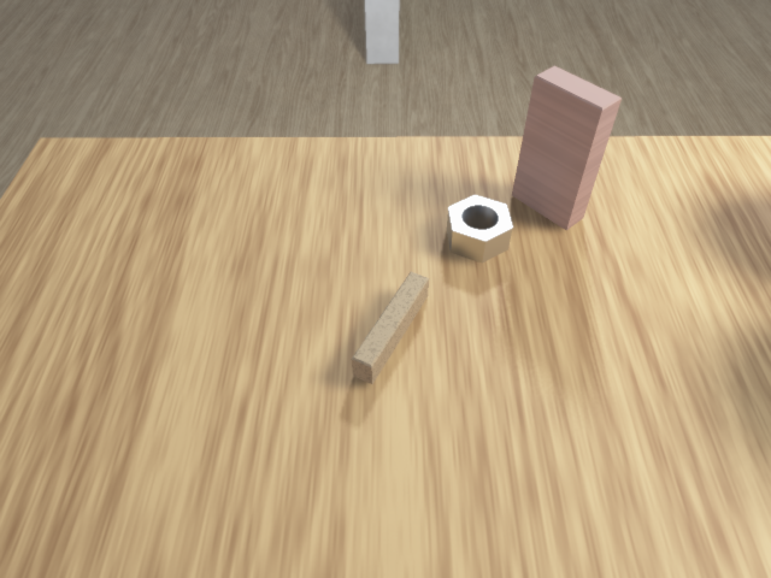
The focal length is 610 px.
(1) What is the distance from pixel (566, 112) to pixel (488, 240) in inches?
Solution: 2.9 inches.
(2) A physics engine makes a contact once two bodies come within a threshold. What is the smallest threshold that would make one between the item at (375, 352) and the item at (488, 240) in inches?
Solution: 1.4 inches.
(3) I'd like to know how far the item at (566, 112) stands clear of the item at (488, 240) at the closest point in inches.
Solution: 1.0 inches.
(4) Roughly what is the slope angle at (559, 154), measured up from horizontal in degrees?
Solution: 90 degrees.
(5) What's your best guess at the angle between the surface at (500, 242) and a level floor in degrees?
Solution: 90 degrees.
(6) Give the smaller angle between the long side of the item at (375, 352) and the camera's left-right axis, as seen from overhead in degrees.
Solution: 62 degrees.
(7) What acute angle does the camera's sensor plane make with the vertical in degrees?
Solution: 49 degrees.
